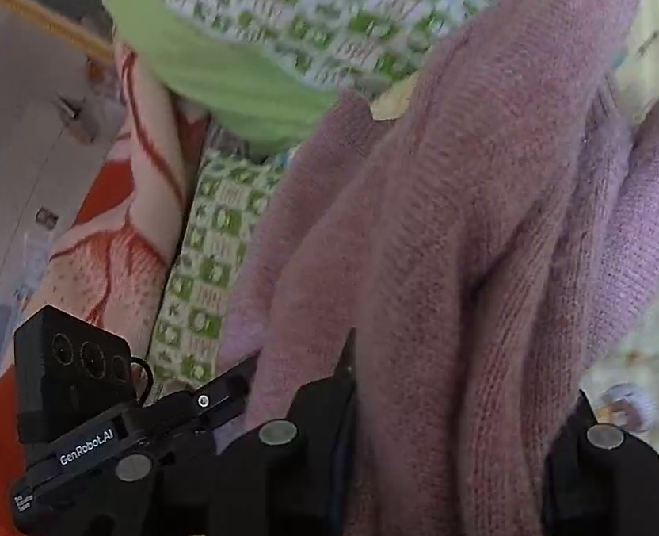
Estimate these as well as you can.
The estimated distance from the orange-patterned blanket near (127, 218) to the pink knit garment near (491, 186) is 67.3 cm.
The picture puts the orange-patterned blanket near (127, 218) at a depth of 66.8 cm.
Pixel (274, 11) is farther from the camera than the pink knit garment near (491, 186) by 31.3 cm.
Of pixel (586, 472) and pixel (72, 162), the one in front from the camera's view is pixel (586, 472).
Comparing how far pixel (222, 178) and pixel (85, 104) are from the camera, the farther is pixel (85, 104).
